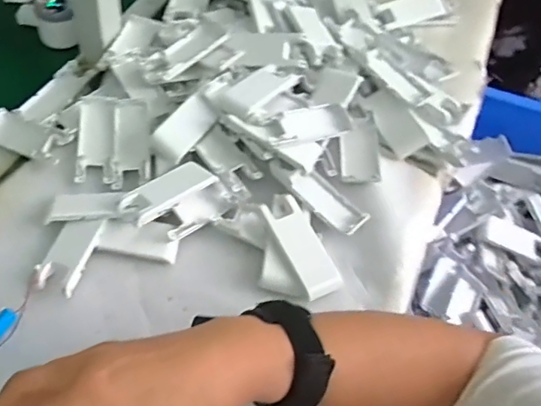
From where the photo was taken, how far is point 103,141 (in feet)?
1.66

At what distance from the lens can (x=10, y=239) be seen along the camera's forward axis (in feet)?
1.42

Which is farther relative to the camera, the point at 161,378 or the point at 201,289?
the point at 201,289

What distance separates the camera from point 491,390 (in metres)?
0.31

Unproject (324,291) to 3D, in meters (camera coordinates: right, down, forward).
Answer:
(0.045, 0.080, 0.463)

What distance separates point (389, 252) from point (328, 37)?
262 mm

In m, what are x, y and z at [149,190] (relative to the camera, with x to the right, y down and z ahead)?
(-0.117, -0.012, 0.465)

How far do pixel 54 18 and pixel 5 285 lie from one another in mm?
346

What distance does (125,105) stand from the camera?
522 mm

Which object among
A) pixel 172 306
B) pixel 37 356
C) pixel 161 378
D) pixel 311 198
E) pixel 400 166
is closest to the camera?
pixel 161 378

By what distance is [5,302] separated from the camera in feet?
1.34

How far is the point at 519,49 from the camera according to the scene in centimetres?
88.6

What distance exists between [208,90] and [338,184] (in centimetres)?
16.6

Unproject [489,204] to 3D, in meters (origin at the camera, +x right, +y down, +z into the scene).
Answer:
(0.282, 0.002, 0.733)

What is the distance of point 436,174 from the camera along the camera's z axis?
586 mm

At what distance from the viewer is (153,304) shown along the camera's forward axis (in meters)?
0.44

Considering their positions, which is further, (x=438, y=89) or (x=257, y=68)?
(x=438, y=89)

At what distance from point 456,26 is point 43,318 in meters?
0.62

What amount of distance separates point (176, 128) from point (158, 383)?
12.35 inches

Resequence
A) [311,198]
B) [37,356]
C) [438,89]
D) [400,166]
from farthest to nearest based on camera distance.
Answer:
[438,89] > [400,166] > [311,198] > [37,356]

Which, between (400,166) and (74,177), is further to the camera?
(400,166)

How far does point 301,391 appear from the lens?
283mm

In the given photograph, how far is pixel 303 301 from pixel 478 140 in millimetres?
433
